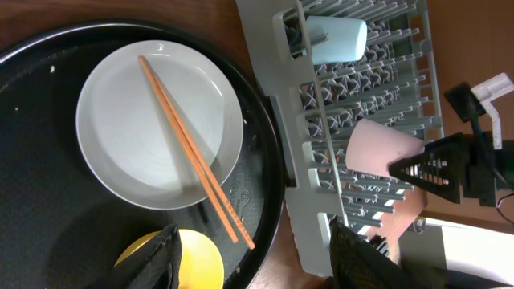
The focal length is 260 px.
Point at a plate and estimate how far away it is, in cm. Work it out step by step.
Pixel: (132, 152)
Edges: (159, 40), (159, 209)
Apparent size = 209 - 40 = 169 px
True size ≈ 18.5 cm
Depth = focal length × true size / apparent size = 260 × 18.5 / 169 = 28.5 cm
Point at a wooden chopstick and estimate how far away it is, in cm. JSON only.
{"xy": [189, 140], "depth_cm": 30.6}
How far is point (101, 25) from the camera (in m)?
0.25
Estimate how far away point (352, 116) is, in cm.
53.8
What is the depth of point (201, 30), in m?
0.35
